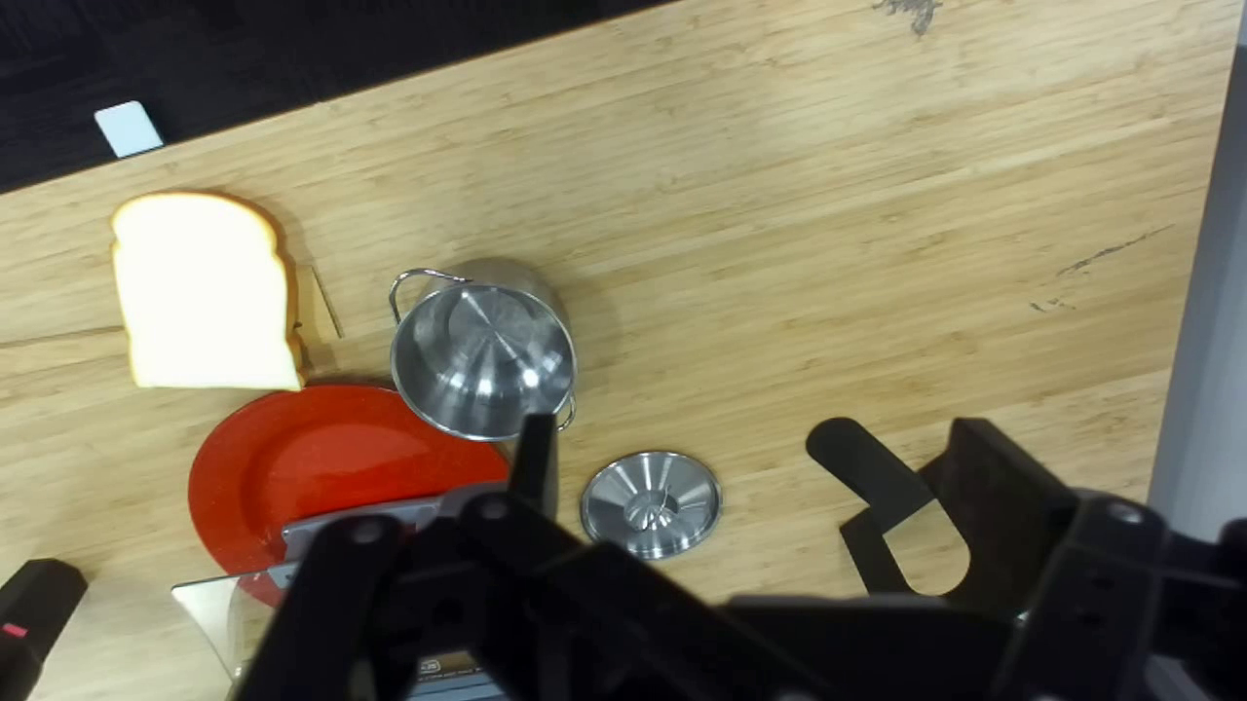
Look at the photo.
(1) The steel lid @ <652, 504> stays where it is. Does the bread slice @ <206, 291> need to move up or down in the image to get there? Answer in JSON.
Solution: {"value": "down"}
(2) Does the steel pot @ <483, 366> have a width below 300 mm? Answer in JSON.
Solution: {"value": true}
(3) Regarding the picture, is the steel pot @ <483, 366> down or up from the steel lid @ <652, 504>? Answer in JSON.
Solution: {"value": "up"}
(4) For a robot that picked up the bread slice @ <206, 291>, which way would it carry it to reach the steel pot @ <483, 366>, left or right in the frame? Answer in JSON.
Solution: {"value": "right"}
(5) For the bread slice @ <206, 291>, the stationary target, which direction must the steel lid @ <652, 504> be moved horizontally in the image? Answer in JSON.
Solution: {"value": "left"}
